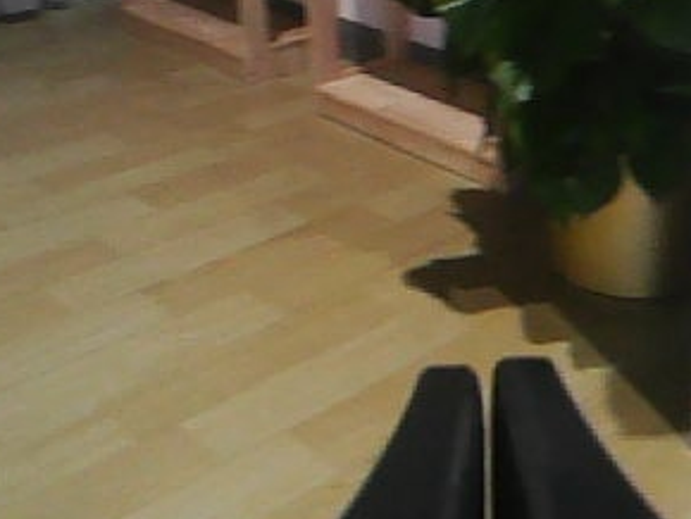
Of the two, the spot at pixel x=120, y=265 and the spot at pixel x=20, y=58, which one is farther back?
The spot at pixel x=20, y=58
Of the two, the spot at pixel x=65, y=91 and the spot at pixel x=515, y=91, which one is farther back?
The spot at pixel x=65, y=91
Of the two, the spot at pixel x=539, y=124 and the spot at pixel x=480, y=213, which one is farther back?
The spot at pixel x=480, y=213
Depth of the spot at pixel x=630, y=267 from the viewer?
1.91 m
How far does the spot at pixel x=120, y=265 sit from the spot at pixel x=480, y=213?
0.68 m
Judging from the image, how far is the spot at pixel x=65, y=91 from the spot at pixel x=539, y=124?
1.61 m
